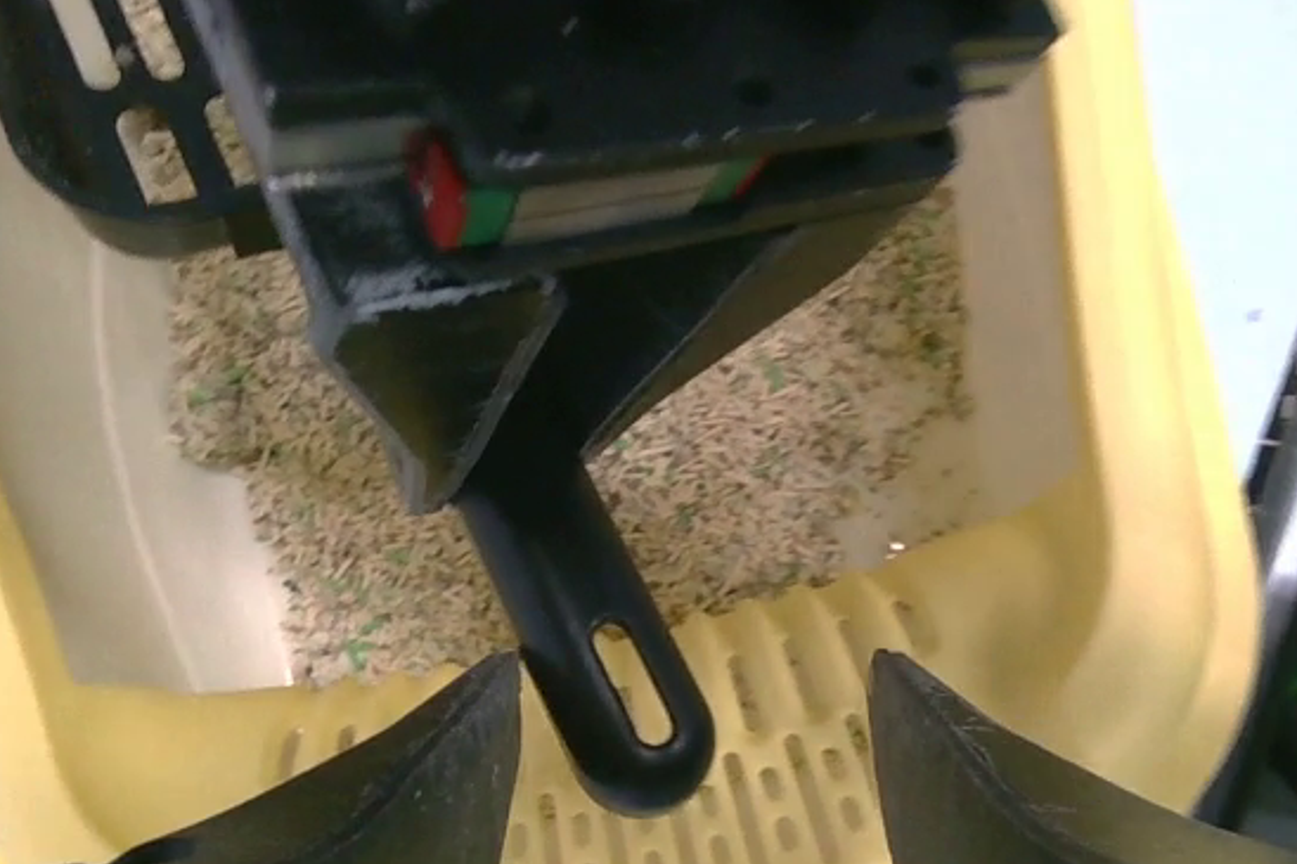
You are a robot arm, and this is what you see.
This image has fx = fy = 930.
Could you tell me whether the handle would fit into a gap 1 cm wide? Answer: No
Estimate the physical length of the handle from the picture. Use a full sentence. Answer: From one end to the other, the handle is roughly 5.9 cm.
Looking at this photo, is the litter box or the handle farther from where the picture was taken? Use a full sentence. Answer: Seen from the camera, of the litter box and the handle the further one is the litter box.
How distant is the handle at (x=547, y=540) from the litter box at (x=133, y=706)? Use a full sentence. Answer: Measured point to point, the litter box at (x=133, y=706) and the handle at (x=547, y=540) are 10.8 cm apart.
